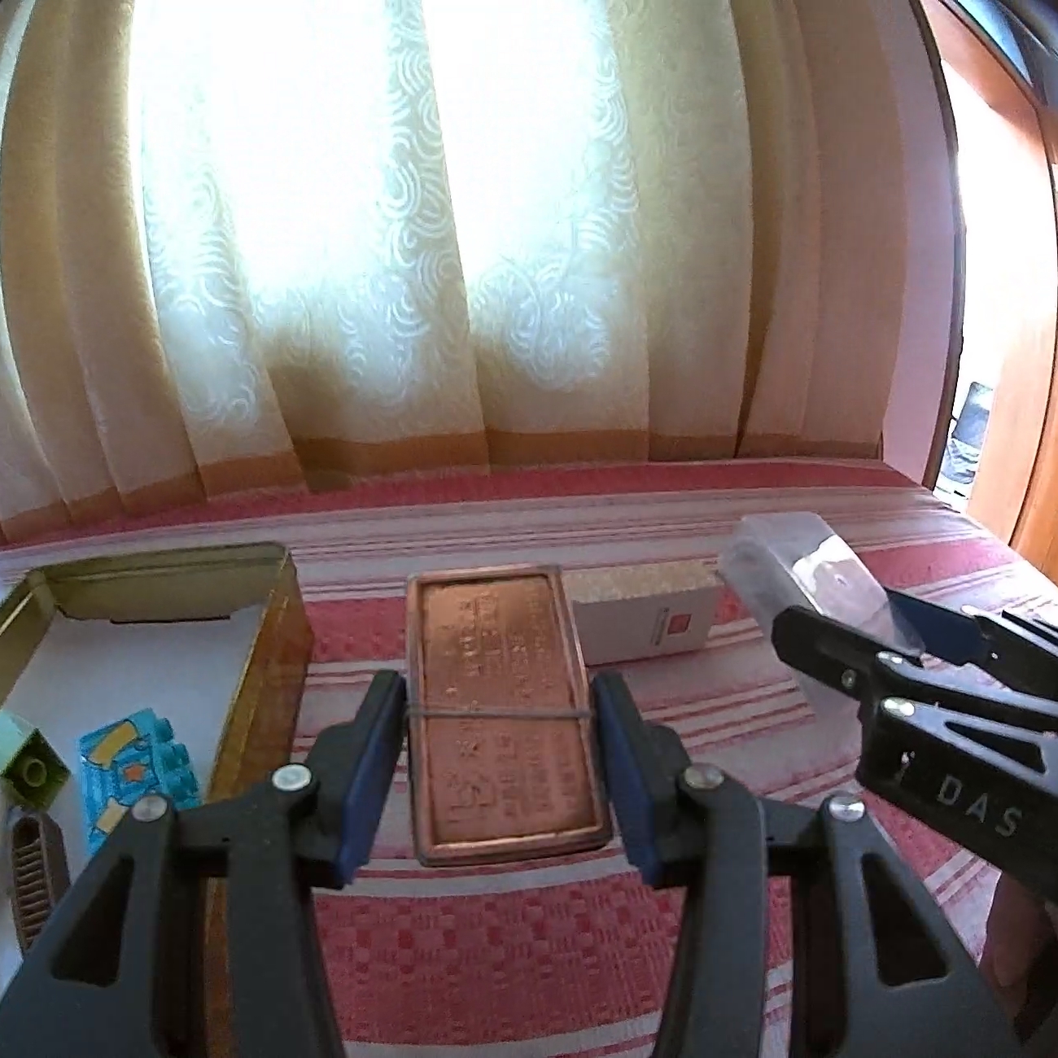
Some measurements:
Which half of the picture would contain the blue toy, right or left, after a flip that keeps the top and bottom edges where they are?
right
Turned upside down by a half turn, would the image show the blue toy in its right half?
yes
